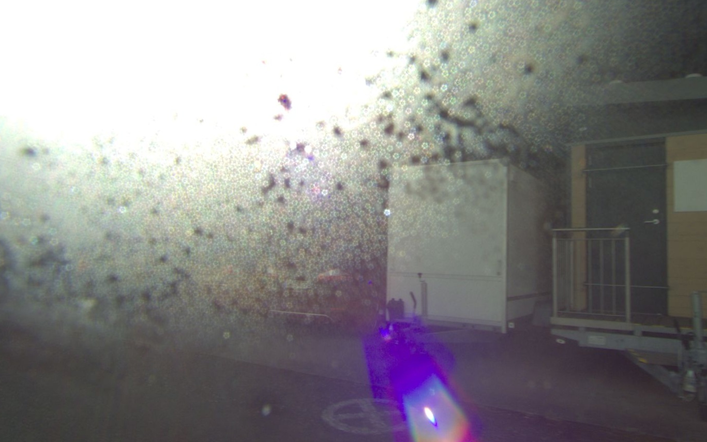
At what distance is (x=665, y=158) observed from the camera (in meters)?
5.84

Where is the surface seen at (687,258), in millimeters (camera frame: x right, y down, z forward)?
(3675, 397, 5677)

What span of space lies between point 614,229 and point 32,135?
63.7 ft

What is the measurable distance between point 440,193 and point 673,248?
2.64 meters

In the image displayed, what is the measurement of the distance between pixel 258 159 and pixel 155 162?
5.48 metres

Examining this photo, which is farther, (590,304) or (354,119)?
(354,119)

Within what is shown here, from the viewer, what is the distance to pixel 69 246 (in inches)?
417

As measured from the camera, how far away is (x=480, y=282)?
19.5ft

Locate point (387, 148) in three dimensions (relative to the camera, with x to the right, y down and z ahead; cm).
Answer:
(111, -234, 1707)

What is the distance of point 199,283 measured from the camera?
10.4m

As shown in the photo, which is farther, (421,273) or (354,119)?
(354,119)

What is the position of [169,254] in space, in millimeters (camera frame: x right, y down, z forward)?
(-4426, 773, 12096)

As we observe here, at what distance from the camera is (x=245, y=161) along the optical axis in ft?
58.8

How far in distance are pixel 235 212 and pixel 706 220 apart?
23.3 metres

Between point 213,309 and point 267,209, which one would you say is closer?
point 213,309

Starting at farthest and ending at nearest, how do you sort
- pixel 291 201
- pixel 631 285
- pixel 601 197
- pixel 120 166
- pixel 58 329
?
pixel 291 201
pixel 120 166
pixel 58 329
pixel 601 197
pixel 631 285

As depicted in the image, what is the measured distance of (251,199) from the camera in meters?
26.0

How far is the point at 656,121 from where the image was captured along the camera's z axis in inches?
233

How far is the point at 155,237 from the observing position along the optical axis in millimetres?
11796

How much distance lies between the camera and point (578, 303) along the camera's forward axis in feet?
20.5

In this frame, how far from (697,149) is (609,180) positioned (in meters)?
0.90

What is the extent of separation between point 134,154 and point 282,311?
1511 centimetres

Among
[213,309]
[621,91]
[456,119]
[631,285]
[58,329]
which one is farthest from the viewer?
[456,119]
